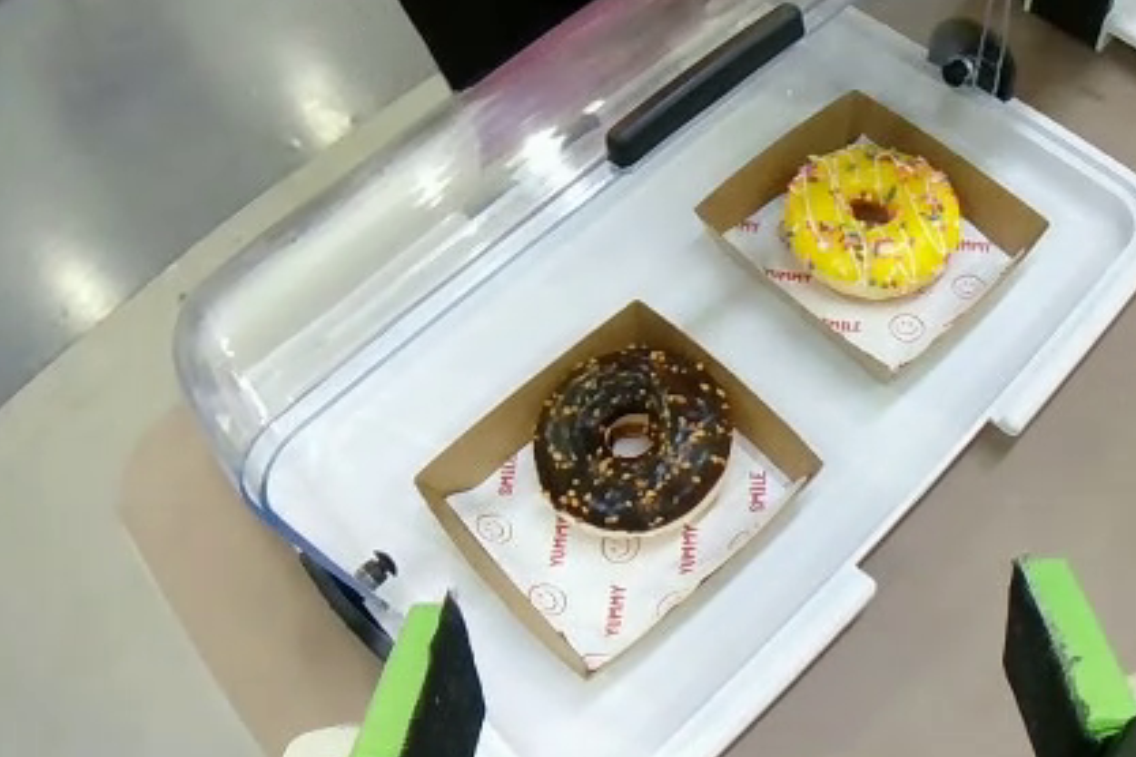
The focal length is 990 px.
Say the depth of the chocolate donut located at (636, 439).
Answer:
45.8 centimeters
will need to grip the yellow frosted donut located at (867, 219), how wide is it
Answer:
9.1 centimeters
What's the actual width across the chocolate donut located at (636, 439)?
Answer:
9.0 centimeters
